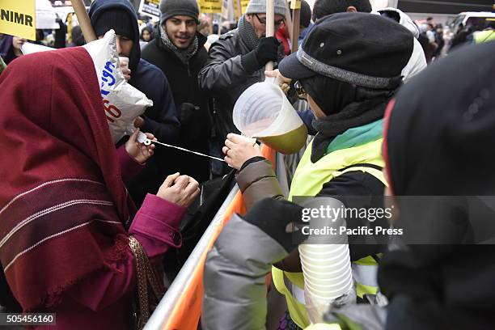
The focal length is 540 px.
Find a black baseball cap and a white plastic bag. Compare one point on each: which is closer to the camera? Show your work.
Black baseball cap: pixel (353, 51), depth ≈ 97.7 cm
White plastic bag: pixel (111, 85), depth ≈ 130.8 cm
Compare the depths: 97.7 < 130.8
Closer: black baseball cap
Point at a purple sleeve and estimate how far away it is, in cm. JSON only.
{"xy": [123, 272], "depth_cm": 105.5}
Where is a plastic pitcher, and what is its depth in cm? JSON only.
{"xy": [269, 118], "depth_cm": 138.2}
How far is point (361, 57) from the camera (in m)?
0.973
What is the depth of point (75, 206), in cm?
99.1
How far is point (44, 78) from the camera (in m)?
1.008
